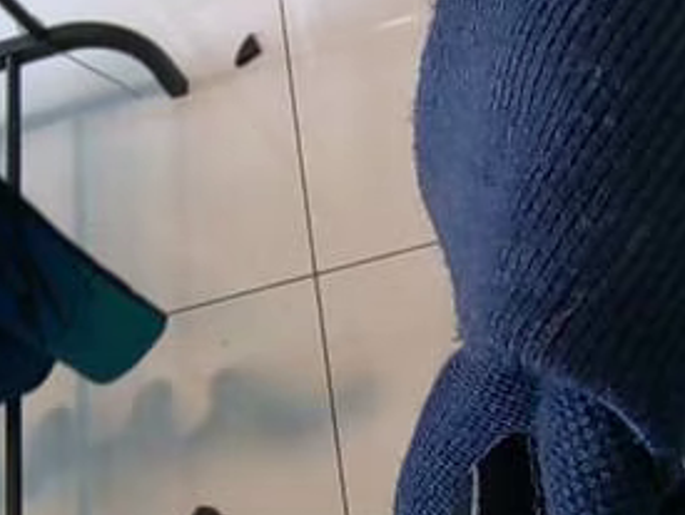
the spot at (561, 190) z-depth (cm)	7.7
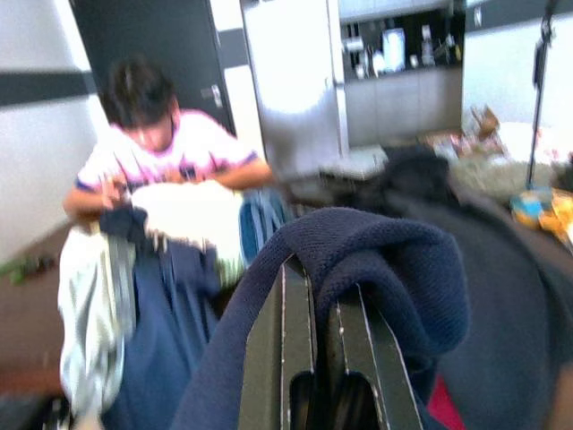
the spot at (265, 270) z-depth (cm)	11.1
